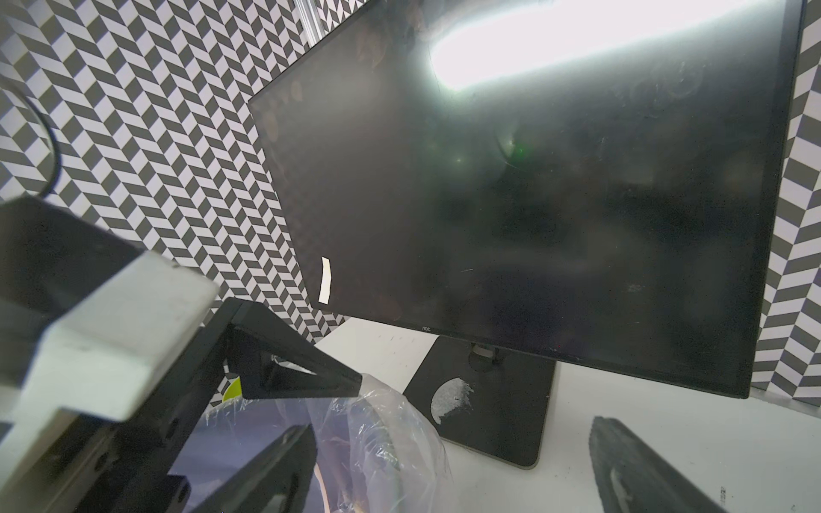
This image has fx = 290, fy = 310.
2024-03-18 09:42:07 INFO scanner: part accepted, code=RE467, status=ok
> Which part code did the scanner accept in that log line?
The scanner accepted part code RE467.
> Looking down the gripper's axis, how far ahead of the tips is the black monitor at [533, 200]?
The remaining forward travel before the fingers are even with the black monitor at [533, 200] is 7.3 inches.
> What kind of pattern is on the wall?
The wall has a repeating black, white and grey geometric pattern of slanted blocks in zigzag rows.
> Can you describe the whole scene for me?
A big, dark screen on a flat black stand sits on a white surface, with a bright light reflected near its top. To the lower left there is something wrapped in clear plastic, partly hidden by black and white mechanical parts. Boldly patterned walls fill the background.
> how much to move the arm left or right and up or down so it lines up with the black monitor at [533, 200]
Pointing the fingers straight at the black monitor at [533, 200] calls for a shift of 3.6 inches right and 0.9 inches up.
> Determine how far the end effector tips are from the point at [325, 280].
Straight-line range from the fingertips to the point at [325, 280]: 17.3 inches.
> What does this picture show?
It shows a large monitor that is switched off, standing on a white table, with parts of a robot or gripper in the foreground.
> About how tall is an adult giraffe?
Roughly 4 to 6 metres
